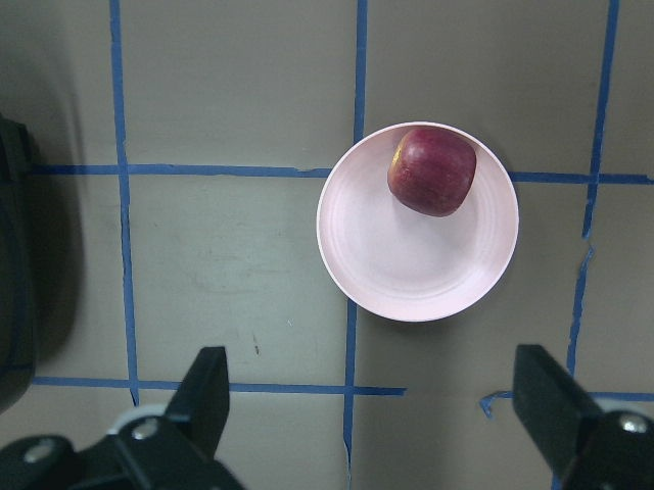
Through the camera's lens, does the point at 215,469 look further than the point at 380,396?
No

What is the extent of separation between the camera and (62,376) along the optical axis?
0.53 meters

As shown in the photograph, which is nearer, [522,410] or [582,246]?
[522,410]

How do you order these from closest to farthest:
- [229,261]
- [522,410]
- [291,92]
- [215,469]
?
[215,469] < [522,410] < [291,92] < [229,261]

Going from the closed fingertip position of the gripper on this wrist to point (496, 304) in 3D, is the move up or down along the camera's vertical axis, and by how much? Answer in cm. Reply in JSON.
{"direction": "down", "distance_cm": 2.7}

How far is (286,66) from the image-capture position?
1.543 ft

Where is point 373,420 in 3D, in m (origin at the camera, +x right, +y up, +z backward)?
(0.043, -0.198, -0.535)

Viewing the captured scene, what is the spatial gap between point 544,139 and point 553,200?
0.06 meters

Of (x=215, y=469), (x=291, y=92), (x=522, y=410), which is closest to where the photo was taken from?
(x=215, y=469)

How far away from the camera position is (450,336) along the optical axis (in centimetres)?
51.7

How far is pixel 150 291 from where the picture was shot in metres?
0.51

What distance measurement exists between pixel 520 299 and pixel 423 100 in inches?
9.14

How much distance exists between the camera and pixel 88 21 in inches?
18.31

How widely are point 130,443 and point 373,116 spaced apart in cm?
42.4

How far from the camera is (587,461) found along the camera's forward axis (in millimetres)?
85

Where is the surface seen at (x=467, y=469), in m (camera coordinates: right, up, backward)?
(0.150, -0.258, -0.544)

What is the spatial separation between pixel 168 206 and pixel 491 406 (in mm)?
411

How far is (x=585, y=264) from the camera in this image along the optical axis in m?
0.50

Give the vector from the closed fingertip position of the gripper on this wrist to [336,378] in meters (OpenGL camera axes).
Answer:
(-0.010, -0.110, -0.368)

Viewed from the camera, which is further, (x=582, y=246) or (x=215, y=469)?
(x=582, y=246)

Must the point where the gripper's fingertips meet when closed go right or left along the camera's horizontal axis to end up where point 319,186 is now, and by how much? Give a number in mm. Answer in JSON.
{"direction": "left", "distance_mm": 28}

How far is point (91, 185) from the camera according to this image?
0.49m

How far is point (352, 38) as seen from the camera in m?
0.47

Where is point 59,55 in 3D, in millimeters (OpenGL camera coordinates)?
(-272, 186, -471)

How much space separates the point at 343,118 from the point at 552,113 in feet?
0.68

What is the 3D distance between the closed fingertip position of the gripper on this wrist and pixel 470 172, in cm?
29.1

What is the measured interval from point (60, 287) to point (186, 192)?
17.4cm
